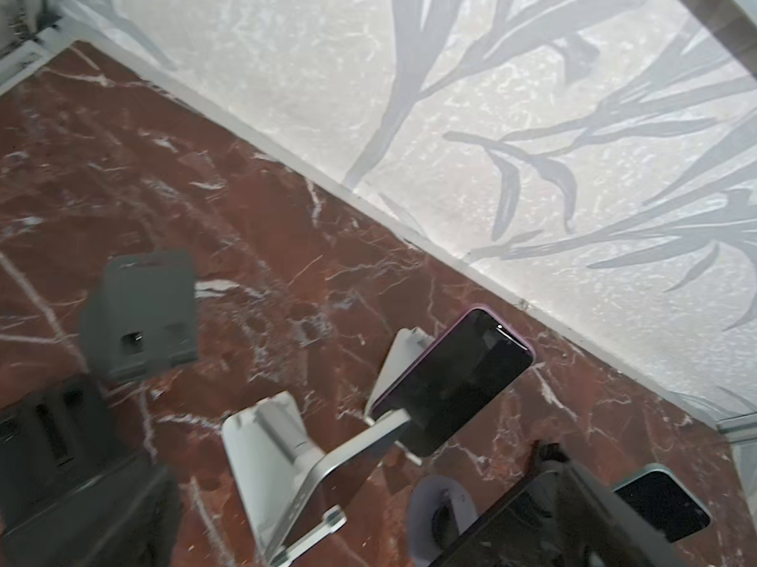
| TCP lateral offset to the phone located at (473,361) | Right 9.3 centimetres |
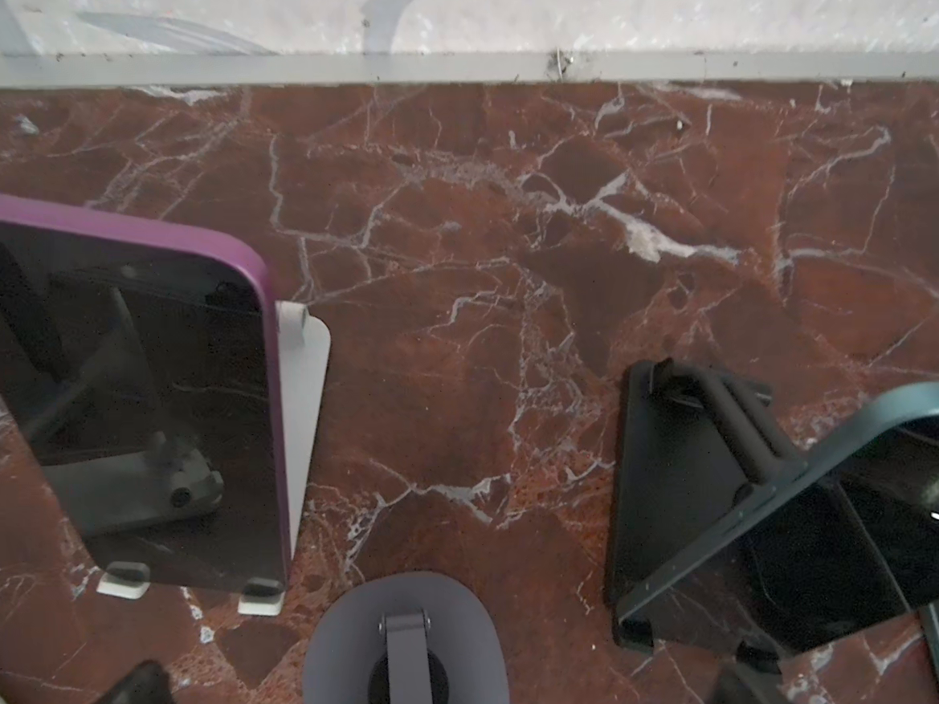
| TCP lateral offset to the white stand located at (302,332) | Left 5.6 centimetres |
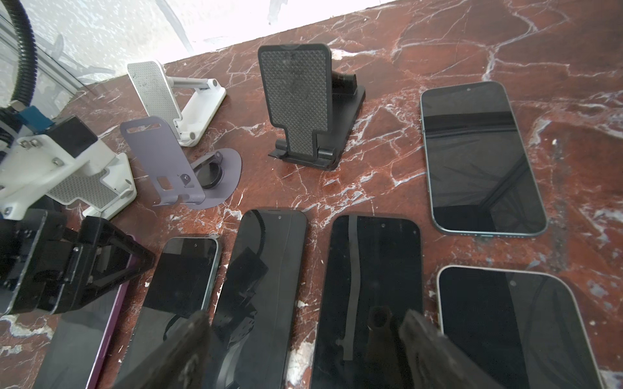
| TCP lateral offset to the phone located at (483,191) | Right 14.5 centimetres |
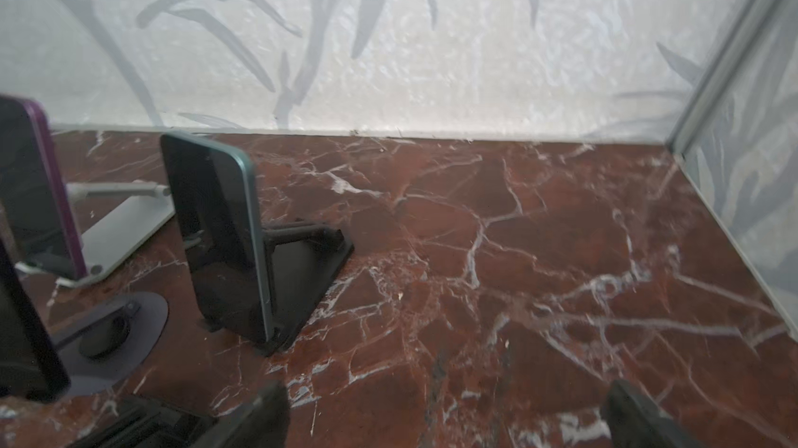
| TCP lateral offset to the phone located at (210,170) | Left 14.1 centimetres |
